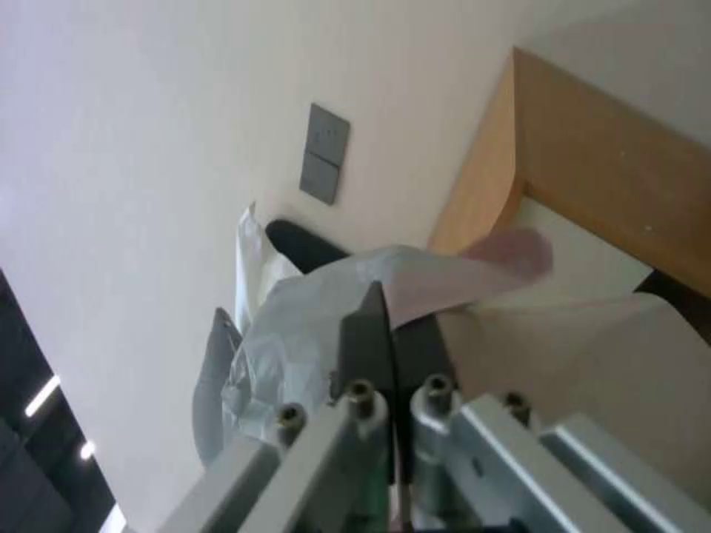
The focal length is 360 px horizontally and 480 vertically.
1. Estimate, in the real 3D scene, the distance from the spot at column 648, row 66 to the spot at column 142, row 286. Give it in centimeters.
151.9 cm
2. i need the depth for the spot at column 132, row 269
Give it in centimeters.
131.1 cm
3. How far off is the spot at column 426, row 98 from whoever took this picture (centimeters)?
70.0 cm
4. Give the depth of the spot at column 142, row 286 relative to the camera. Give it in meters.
1.346 m
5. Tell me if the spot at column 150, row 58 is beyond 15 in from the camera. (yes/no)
yes
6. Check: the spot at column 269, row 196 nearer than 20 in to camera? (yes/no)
no
